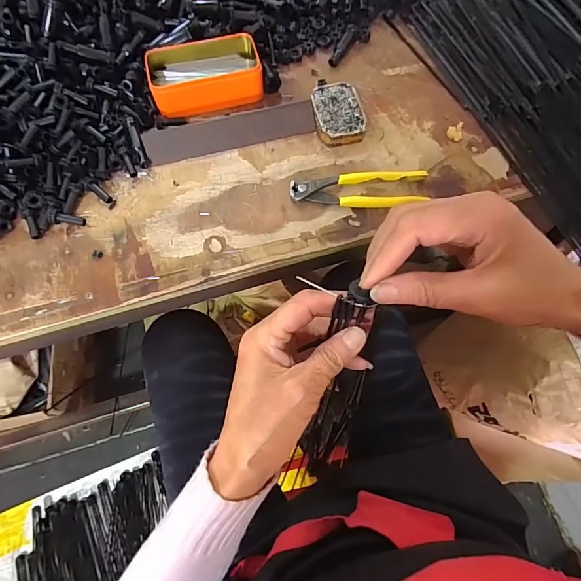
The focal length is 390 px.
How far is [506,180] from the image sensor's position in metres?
0.468

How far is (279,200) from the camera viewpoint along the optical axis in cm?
47.0

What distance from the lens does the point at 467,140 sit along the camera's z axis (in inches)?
19.49

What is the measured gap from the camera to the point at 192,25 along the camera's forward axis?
508 millimetres

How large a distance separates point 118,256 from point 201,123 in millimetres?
196

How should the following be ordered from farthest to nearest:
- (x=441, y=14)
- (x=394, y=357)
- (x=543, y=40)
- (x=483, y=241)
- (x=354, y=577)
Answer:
1. (x=441, y=14)
2. (x=543, y=40)
3. (x=394, y=357)
4. (x=354, y=577)
5. (x=483, y=241)

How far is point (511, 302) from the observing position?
0.707 ft

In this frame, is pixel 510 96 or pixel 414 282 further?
pixel 510 96

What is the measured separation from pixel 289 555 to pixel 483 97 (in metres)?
0.598

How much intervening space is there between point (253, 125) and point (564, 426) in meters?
0.585

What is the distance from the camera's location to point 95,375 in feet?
3.578

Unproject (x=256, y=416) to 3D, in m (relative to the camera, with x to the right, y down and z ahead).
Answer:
(-0.021, 0.077, 0.237)

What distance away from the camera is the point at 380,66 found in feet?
1.786

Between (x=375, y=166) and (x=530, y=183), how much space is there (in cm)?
18.8

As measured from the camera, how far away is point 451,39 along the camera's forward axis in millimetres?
545

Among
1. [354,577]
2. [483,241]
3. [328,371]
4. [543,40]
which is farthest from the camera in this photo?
[543,40]

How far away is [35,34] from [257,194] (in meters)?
0.357

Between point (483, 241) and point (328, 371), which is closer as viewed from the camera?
point (483, 241)

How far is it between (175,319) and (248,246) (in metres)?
0.123

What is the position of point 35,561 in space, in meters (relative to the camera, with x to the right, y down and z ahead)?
(-0.612, 0.649, 0.931)

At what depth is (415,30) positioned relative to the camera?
0.564 metres

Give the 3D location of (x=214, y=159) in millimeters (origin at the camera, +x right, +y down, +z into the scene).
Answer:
(-97, -167, 489)

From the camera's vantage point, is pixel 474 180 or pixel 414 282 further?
pixel 474 180
